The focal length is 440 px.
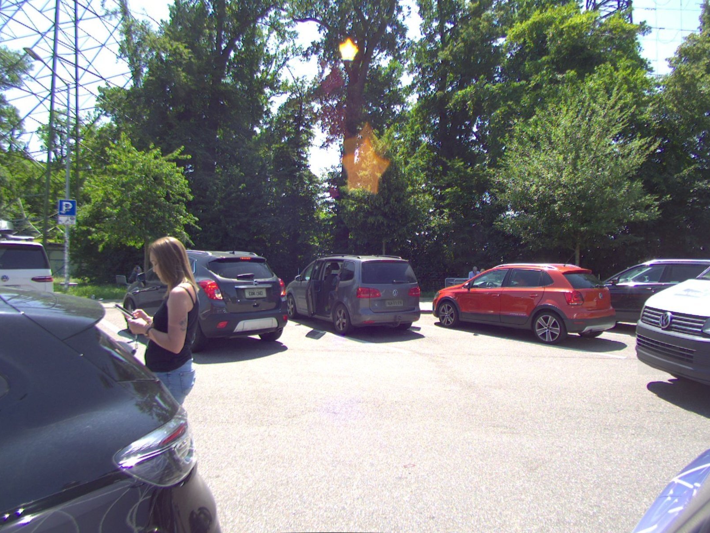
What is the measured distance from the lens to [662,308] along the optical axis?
5.40 metres

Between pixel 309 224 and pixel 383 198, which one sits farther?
pixel 309 224

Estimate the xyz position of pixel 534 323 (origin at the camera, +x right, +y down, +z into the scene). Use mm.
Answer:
(3477, 1064, 8745)

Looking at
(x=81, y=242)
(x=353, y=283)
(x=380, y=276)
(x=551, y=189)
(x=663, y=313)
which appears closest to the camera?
(x=663, y=313)

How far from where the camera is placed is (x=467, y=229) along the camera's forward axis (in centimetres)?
2534

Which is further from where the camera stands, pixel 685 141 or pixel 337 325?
pixel 685 141

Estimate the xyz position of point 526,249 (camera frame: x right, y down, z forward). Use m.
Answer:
(9.10, -0.85, 23.85)

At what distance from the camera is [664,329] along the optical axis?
17.0 feet

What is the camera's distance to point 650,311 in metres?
5.64

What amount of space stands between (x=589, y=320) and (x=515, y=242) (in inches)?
680

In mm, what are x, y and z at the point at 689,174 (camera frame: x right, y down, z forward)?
(14911, -3956, 20403)

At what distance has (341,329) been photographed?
9260mm

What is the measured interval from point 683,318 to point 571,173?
12034 mm

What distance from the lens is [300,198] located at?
29.5m

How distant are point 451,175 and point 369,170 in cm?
953

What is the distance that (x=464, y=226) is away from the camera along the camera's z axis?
25.3 m

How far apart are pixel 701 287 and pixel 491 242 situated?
19346mm

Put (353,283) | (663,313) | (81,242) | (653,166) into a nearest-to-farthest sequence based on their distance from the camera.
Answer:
(663,313), (353,283), (653,166), (81,242)

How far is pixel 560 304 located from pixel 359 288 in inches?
147

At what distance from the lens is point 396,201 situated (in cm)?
1749

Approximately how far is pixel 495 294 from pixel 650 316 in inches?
154

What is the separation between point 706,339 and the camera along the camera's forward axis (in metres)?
4.65

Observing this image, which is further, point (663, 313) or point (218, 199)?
point (218, 199)
